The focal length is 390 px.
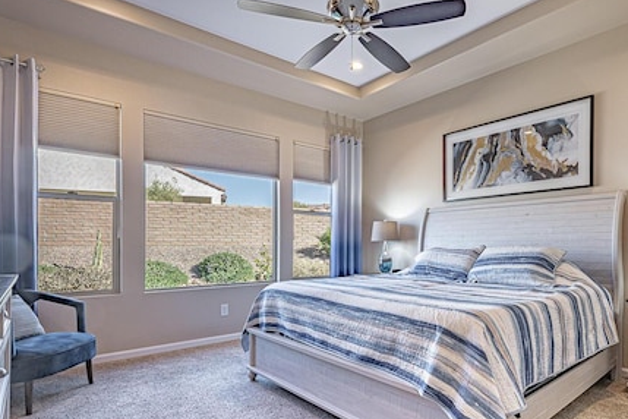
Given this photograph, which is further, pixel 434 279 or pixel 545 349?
pixel 434 279

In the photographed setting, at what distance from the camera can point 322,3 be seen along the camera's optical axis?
3.46m

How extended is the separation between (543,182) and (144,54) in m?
4.00

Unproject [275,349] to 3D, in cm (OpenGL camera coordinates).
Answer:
(-27, -105, -288)

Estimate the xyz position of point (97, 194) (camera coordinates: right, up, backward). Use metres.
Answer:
(-1.99, 0.11, -3.98)

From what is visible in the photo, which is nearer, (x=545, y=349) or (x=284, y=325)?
(x=545, y=349)

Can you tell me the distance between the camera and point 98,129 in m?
3.97

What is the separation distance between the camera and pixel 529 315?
6.31ft

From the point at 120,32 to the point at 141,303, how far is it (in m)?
2.44

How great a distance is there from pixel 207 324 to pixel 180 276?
60cm

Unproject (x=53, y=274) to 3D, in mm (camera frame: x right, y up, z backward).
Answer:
(-2272, -603, -3742)

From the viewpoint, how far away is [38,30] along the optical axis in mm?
3775

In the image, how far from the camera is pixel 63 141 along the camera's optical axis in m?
3.81

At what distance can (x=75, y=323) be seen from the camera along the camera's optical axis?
3.75 metres

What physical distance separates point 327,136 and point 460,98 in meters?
1.79

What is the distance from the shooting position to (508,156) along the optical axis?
151 inches

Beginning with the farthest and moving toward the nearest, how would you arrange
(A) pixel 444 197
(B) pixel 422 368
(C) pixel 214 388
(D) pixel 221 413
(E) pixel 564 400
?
(A) pixel 444 197
(C) pixel 214 388
(D) pixel 221 413
(E) pixel 564 400
(B) pixel 422 368

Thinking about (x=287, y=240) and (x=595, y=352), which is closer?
(x=595, y=352)

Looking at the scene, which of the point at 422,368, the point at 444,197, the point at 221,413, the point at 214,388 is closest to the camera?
the point at 422,368

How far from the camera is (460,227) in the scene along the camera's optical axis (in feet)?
13.5

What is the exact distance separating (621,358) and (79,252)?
4772 mm

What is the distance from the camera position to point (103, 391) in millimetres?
3015

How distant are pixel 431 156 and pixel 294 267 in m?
2.21
